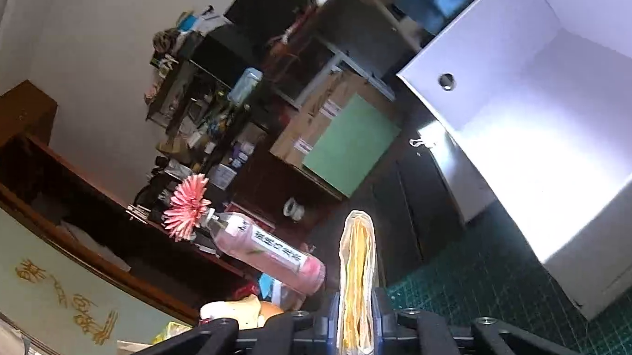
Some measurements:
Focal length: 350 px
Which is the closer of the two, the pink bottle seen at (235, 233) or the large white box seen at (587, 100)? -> The large white box.
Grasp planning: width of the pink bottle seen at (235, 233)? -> 5.4 cm.
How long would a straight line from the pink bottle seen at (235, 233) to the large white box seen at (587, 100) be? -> 46.2 cm.
